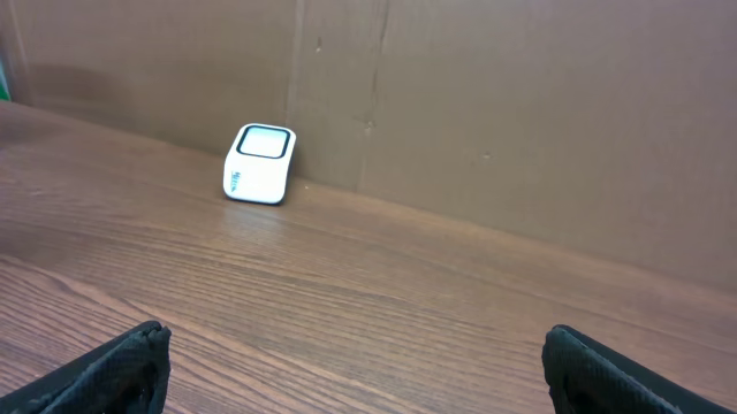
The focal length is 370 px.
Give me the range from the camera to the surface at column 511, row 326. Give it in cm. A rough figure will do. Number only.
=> 40
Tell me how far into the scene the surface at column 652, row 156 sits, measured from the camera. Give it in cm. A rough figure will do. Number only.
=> 52
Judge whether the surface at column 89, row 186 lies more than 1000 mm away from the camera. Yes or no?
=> No
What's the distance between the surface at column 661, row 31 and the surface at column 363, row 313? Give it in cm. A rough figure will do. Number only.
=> 51
